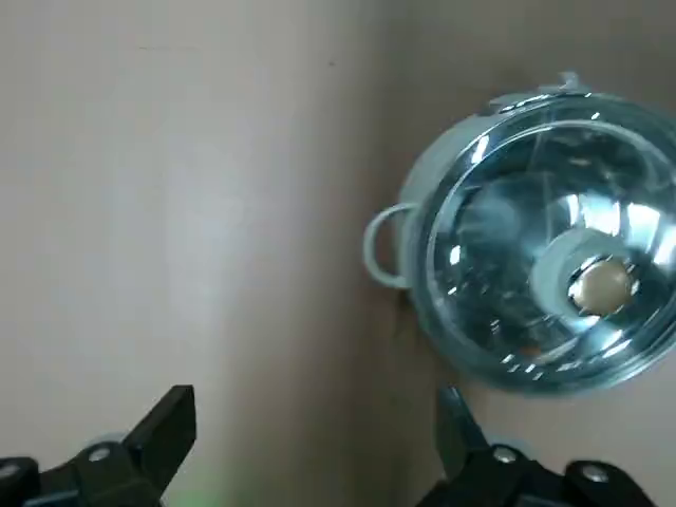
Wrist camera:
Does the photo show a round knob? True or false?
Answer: True.
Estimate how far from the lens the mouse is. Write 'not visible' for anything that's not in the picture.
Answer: not visible
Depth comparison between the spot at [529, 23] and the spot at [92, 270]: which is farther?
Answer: The spot at [92, 270].
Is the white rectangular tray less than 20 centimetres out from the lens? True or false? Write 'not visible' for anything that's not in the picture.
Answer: not visible
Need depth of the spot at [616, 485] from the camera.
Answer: About 8.5 centimetres.
